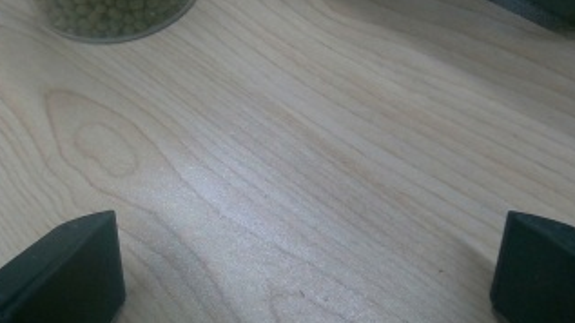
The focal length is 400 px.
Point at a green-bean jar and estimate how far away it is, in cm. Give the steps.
Pixel: (95, 11)
Edges: (40, 11), (184, 11)
Size in the image = 184 - 40 = 144 px
Actual size ≈ 4.1 cm
Depth = focal length × actual size / size in the image = 400 × 4.1 / 144 = 11.4 cm
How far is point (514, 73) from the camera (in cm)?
11.2
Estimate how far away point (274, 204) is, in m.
0.093
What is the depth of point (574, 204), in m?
0.093
